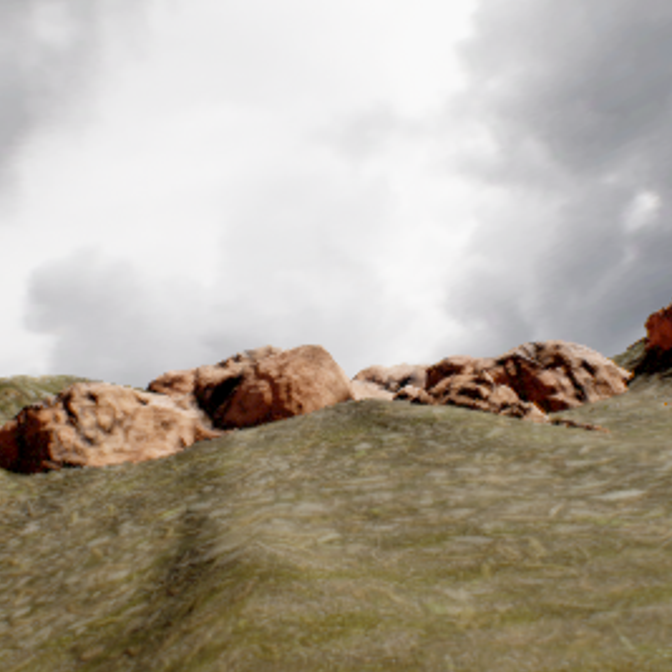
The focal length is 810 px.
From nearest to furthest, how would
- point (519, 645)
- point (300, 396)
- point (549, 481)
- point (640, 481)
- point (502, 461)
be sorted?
point (519, 645), point (640, 481), point (549, 481), point (502, 461), point (300, 396)

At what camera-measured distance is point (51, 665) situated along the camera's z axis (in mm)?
19686

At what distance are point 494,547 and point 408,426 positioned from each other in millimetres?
17420

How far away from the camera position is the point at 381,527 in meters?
23.7

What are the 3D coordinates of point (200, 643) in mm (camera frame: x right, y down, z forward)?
(-2719, 6189, 16414)

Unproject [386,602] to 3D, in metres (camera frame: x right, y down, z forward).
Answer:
(1.06, 5.58, 16.93)

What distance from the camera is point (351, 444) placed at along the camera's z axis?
121ft

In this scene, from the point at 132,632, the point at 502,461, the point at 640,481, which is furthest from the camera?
the point at 502,461

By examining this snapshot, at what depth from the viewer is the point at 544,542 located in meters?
20.4

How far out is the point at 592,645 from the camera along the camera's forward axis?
550 inches

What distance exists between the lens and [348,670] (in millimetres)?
14163

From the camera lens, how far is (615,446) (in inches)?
1203

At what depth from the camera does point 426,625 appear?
15.5 meters

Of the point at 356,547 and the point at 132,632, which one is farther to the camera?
the point at 356,547

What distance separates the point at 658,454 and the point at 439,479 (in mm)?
7828

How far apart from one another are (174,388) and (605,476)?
55.8 m

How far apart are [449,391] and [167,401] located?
21.2 meters

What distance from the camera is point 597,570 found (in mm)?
17869

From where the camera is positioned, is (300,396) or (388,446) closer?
(388,446)

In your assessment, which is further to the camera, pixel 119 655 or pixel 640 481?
pixel 640 481

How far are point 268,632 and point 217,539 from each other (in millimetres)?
8975

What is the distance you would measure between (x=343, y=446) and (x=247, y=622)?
2064 centimetres

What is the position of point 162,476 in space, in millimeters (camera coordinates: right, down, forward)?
(-8527, 7001, 40022)
